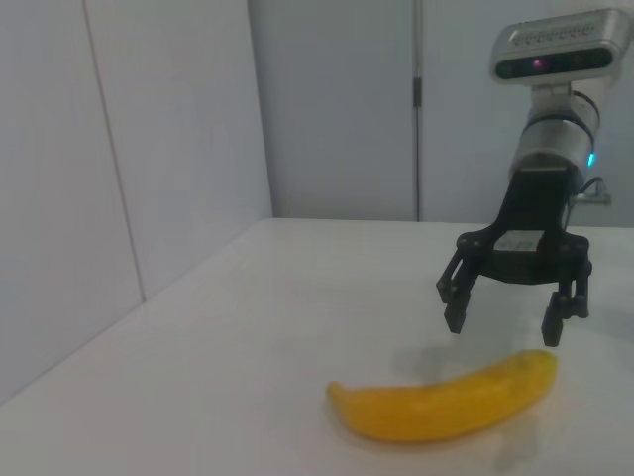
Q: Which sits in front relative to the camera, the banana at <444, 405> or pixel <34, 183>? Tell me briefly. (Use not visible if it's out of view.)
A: The banana at <444, 405> is nearer.
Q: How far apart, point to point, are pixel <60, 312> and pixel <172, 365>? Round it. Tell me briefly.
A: Straight line: 12 cm.
